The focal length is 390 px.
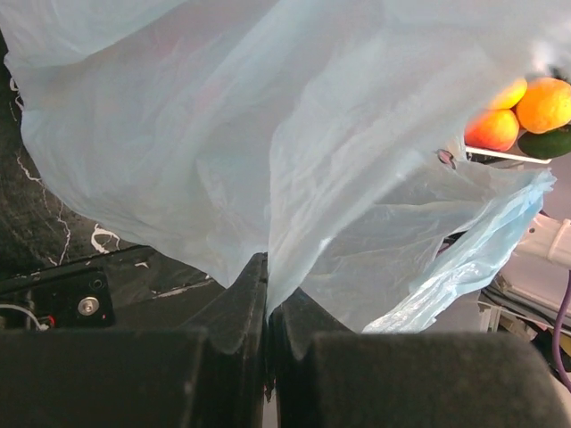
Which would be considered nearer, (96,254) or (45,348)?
(45,348)

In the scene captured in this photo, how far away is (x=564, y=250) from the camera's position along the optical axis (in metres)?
0.459

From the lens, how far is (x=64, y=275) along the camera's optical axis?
1.222 ft

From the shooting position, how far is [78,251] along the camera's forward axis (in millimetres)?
372

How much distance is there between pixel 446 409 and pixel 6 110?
38.5 centimetres

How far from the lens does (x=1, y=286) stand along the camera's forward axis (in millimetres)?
342

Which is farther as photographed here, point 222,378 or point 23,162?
point 23,162

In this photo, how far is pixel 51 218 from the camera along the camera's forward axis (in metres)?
0.350

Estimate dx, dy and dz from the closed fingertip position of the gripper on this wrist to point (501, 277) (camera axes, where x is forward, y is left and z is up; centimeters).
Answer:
(72.8, -49.5, -12.5)

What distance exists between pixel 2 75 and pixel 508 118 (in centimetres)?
64.5

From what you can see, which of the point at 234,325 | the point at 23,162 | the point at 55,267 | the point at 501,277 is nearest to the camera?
the point at 234,325

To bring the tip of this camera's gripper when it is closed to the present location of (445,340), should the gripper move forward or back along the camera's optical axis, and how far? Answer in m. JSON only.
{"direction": "back", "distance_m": 0.116}

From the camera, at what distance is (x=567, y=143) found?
617 mm

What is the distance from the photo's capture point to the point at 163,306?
437 mm

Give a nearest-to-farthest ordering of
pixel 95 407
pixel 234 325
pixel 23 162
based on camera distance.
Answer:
pixel 95 407
pixel 234 325
pixel 23 162

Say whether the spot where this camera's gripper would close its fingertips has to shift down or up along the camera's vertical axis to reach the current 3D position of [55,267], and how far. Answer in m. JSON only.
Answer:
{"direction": "down", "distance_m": 0.033}

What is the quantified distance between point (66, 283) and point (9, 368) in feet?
1.314

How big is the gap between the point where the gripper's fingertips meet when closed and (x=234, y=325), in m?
0.068

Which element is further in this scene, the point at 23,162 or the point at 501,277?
the point at 501,277

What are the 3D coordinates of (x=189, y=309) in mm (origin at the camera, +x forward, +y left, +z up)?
(457, 115, -115)

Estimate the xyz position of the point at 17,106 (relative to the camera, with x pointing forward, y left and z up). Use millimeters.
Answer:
(313, 224, 90)

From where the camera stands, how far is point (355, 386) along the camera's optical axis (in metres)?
0.031

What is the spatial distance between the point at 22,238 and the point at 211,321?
0.342m

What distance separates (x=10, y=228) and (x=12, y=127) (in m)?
0.090

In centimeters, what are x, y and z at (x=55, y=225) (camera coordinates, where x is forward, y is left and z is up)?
(35.4, 21.6, -1.0)

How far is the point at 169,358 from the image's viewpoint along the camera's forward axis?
0.032 m

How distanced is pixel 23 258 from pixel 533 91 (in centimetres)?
70.1
